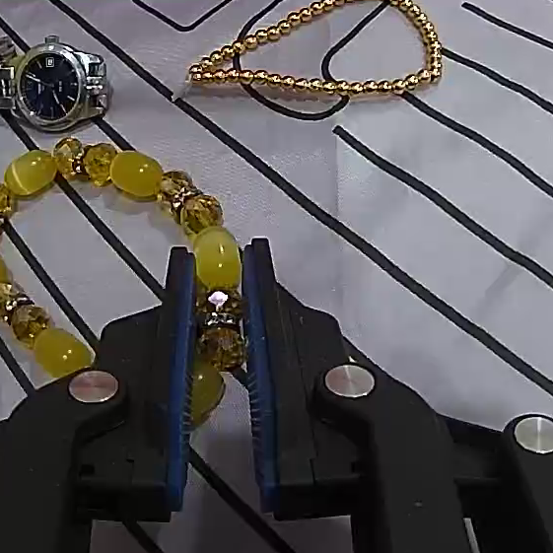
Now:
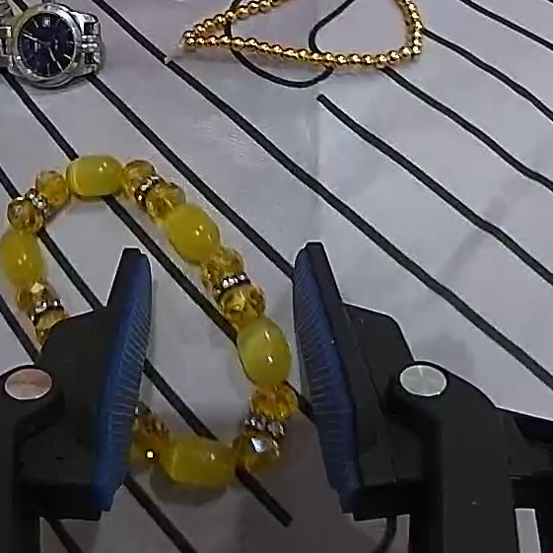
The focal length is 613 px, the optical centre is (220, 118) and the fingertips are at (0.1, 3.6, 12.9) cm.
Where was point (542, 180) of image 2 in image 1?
out of view
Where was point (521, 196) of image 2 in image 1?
out of view
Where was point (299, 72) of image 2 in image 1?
[313, 103]
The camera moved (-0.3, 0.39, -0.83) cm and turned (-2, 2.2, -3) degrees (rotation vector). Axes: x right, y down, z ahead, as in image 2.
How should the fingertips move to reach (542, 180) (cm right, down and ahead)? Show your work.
In image 1: out of view, so can't triangulate
Estimated depth ≈ 13.0 cm
Right of the camera ≈ 7.6 cm
Down from the camera ≈ 1.5 cm
From the fingertips = (right, down, depth) - fingertips = (7.6, 1.5, 13.0) - (0.1, 3.6, 12.9) = (7.5, -2.1, 0.1) cm
Between the fingers? no
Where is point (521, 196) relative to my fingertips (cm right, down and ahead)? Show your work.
In image 1: out of view, so can't triangulate
Estimated depth ≈ 12.9 cm
Right of the camera ≈ 7.0 cm
Down from the camera ≈ 1.8 cm
From the fingertips = (right, down, depth) - fingertips = (7.0, 1.8, 12.9) - (0.1, 3.6, 12.9) = (6.9, -1.8, 0.0) cm
Between the fingers? no
